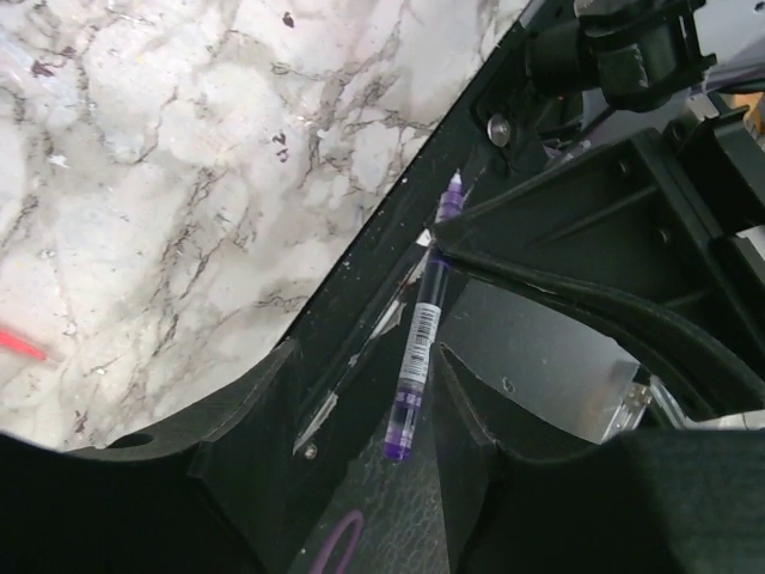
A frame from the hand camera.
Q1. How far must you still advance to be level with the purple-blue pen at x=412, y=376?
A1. Approximately 0.6 cm.

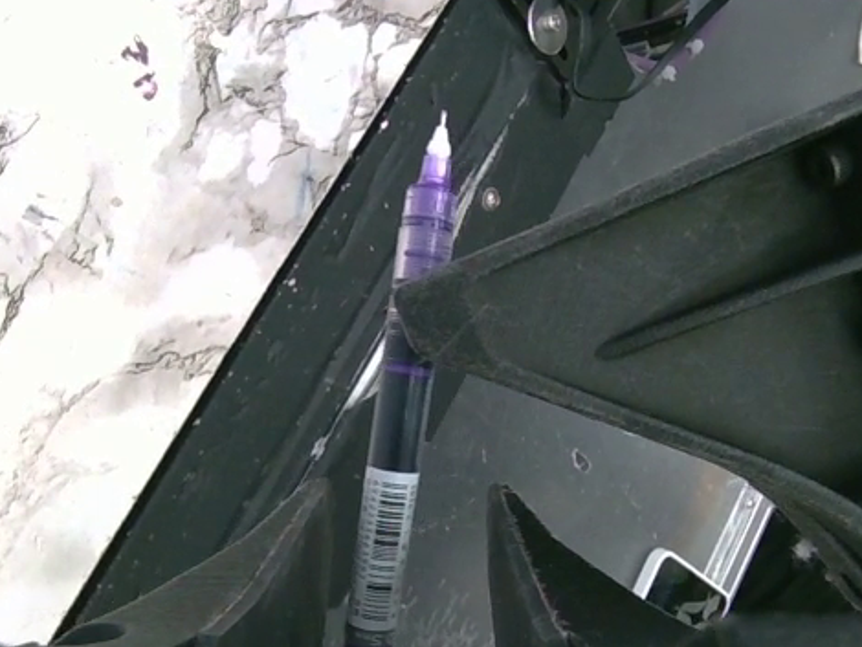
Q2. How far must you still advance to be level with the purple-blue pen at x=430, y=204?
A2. Approximately 2.8 cm.

